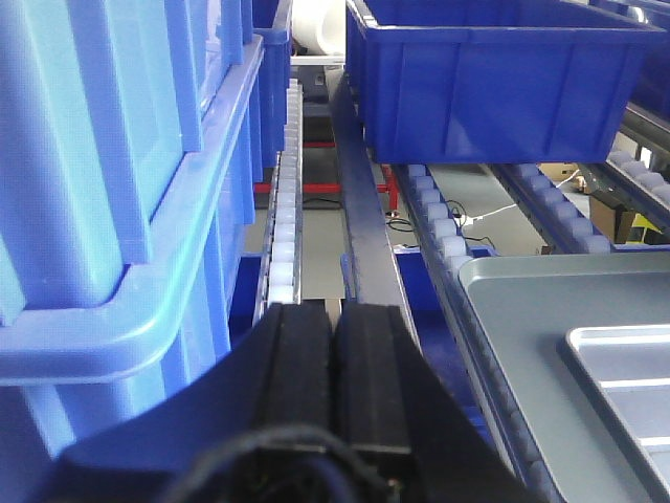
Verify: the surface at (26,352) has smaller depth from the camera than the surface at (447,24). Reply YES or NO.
YES.

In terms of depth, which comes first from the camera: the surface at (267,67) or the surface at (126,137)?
surface at (126,137)

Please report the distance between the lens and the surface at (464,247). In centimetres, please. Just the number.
51.2

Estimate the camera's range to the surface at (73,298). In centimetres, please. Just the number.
16.6

